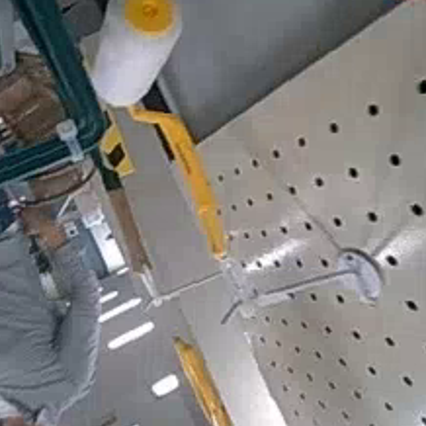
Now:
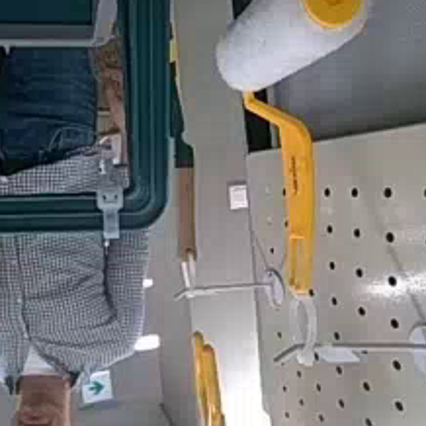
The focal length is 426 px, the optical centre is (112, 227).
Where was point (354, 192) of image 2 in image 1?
[255, 163]
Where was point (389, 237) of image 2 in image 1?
[292, 190]
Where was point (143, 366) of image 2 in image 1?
[169, 409]
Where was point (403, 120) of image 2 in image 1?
[271, 93]
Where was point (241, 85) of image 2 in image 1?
[120, 101]
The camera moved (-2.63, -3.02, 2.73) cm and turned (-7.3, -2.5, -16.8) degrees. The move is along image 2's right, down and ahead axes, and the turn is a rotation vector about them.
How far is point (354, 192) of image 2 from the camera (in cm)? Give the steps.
In image 1: (255, 163)
Lens distortion: small
Corrected for the turn = (255, 163) rotated by (7.3, 2.5, 16.8) degrees = (300, 155)
Parallax in x = 300 - 354 = -54 px
Pixels from centre = 300 - 112 = 188 px
Depth = (focal length * move right - pixels from centre * move ahead) / parallax = (426 * (-2.63) - 188 * 2.73) / (-54) = (-1120.38 - 513.24) / (-54) = -1633.62 / (-54) = 30.3 cm
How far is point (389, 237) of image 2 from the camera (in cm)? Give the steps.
In image 1: (292, 190)
Lens distortion: small
Corrected for the turn = (292, 190) rotated by (7.3, 2.5, 16.8) degrees = (327, 193)
Parallax in x = 327 - 389 = -62 px
Pixels from centre = 327 - 112 = 215 px
Depth = (focal length * move right - pixels from centre * move ahead) / parallax = (426 * (-2.63) - 215 * 2.73) / (-62) = (-1120.38 - 586.95) / (-62) = -1707.33 / (-62) = 27.5 cm
